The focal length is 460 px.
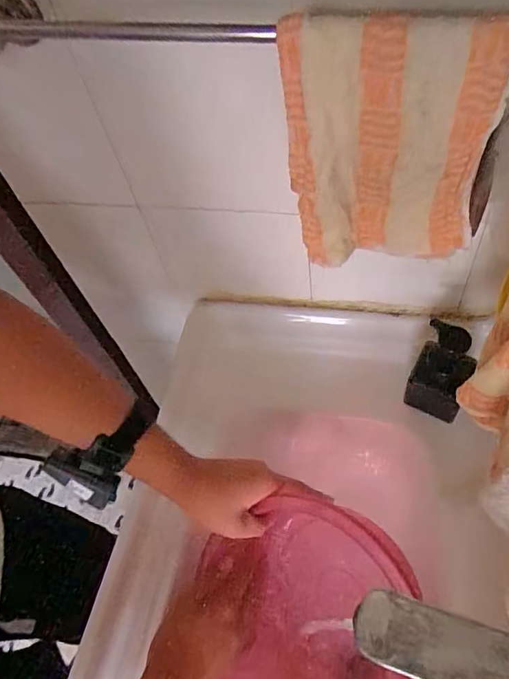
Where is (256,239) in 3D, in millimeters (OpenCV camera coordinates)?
(5, -125, 569)

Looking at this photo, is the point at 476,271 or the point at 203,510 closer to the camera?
the point at 203,510

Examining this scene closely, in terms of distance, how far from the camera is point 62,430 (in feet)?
1.433

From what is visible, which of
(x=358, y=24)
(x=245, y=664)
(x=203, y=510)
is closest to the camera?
(x=358, y=24)

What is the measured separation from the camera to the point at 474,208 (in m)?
0.367

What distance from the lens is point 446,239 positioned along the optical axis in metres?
0.398

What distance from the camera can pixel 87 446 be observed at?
0.446 metres

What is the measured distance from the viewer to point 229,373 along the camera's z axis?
25.40 inches

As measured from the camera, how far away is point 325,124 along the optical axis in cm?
33.7

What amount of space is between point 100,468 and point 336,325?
0.336 metres

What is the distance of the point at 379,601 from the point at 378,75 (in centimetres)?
34.1

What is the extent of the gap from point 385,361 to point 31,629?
50.5 cm

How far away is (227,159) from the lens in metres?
0.466

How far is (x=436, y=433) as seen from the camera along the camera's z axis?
0.550 m

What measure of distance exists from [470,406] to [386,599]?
7.60 inches

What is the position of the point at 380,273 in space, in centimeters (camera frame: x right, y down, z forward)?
(16.1, -8.5, 56.6)

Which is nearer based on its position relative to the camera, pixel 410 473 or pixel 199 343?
pixel 410 473

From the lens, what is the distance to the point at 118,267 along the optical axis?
66.6 centimetres

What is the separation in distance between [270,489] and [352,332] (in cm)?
24.5

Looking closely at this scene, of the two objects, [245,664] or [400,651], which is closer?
[400,651]

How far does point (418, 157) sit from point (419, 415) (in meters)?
0.338

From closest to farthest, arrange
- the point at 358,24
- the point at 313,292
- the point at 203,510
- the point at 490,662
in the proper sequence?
the point at 490,662 → the point at 358,24 → the point at 203,510 → the point at 313,292

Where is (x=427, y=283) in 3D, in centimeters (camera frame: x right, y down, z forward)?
(21.9, -7.2, 55.7)
